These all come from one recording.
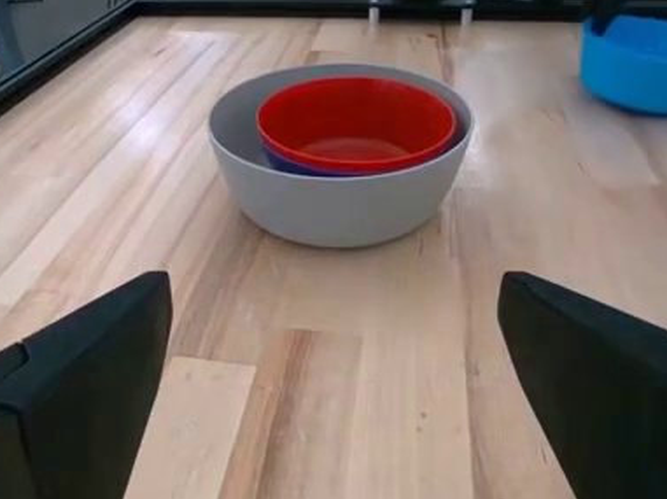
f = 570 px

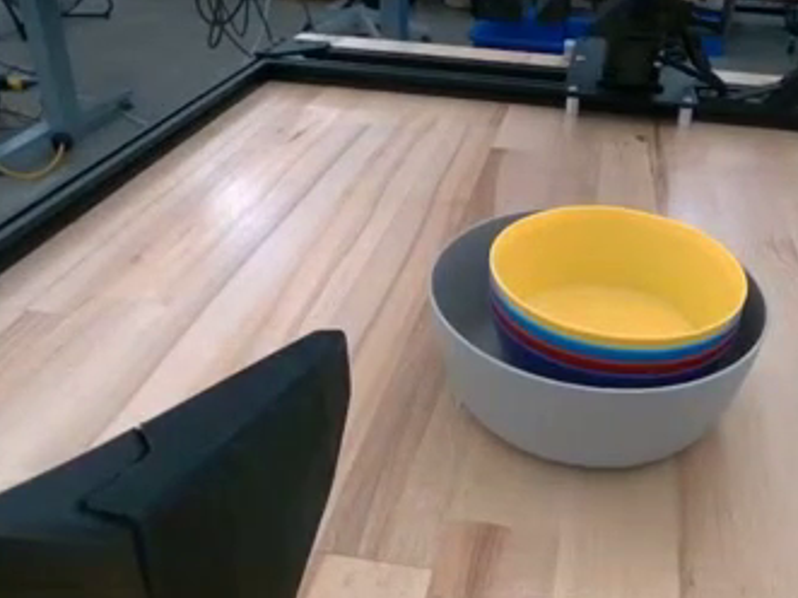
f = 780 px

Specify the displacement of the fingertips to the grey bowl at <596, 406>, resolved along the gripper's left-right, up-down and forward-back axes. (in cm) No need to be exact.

right 2 cm, down 12 cm, forward 18 cm

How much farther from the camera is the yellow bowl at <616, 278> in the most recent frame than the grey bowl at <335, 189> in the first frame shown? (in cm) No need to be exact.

12 cm

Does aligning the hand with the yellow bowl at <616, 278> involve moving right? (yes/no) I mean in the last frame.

yes

